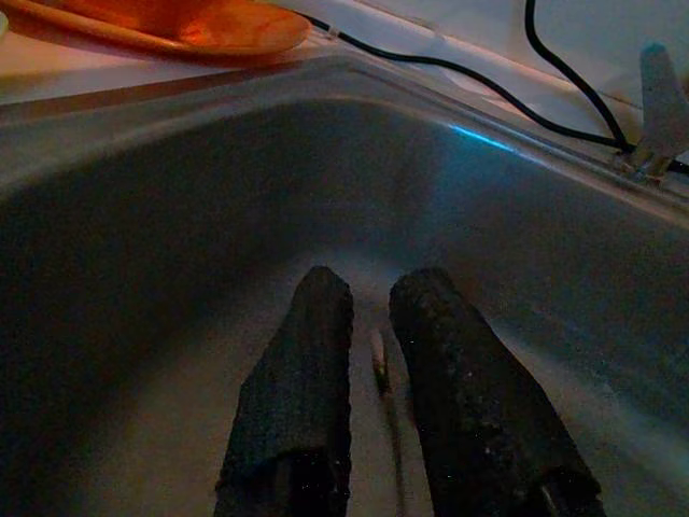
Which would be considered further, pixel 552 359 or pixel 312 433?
pixel 552 359

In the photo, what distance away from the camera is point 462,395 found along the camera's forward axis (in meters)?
0.064

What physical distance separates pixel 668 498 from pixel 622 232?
19.4 centimetres

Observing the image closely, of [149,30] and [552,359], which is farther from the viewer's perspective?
[552,359]

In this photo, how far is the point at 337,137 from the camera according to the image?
0.306 metres

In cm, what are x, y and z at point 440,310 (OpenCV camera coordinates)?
(1.9, 1.1, 8.1)

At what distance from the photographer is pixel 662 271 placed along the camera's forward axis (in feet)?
0.962

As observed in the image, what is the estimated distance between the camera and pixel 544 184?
0.308 metres

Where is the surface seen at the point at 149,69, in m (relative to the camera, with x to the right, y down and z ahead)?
(-0.106, -0.099, 0.237)

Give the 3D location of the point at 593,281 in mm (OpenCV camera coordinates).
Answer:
(187, 23, 316)

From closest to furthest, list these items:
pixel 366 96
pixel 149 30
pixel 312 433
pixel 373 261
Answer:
pixel 312 433
pixel 149 30
pixel 366 96
pixel 373 261

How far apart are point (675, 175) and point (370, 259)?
9.82 inches

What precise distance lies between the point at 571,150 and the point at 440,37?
0.153 m

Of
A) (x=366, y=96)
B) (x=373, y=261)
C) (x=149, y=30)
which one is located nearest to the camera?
(x=149, y=30)

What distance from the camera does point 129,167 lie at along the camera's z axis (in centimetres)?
18.0

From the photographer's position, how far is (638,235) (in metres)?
0.293

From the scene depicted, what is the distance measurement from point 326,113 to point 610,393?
307 mm

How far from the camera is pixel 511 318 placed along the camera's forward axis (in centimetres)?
35.5

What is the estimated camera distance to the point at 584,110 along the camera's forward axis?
34.4 centimetres

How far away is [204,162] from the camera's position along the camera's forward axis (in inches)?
8.69

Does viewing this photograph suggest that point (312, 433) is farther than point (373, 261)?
No

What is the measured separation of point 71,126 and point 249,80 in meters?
0.124

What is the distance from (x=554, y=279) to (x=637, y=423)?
5.06 inches
